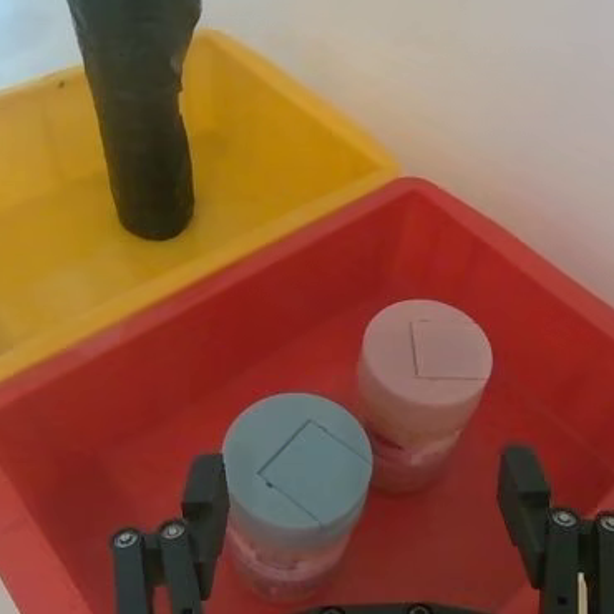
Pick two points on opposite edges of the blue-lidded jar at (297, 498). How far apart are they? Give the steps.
True size ≈ 7.0 cm
Endpoints: (297, 394), (297, 583)
Size in the image = 583 − 394 = 189 px
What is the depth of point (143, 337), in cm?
25.9
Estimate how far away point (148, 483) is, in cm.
28.6
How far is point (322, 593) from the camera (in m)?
0.267
